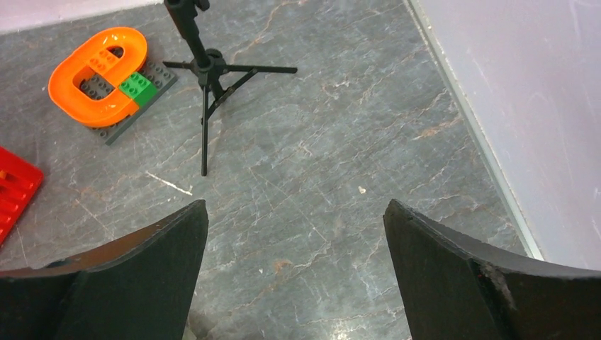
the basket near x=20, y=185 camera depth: 13.6 in
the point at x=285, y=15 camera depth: 18.1 in
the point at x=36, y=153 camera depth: 15.6 in
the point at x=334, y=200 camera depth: 13.9 in
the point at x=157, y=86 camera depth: 16.1 in
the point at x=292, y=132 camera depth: 15.2 in
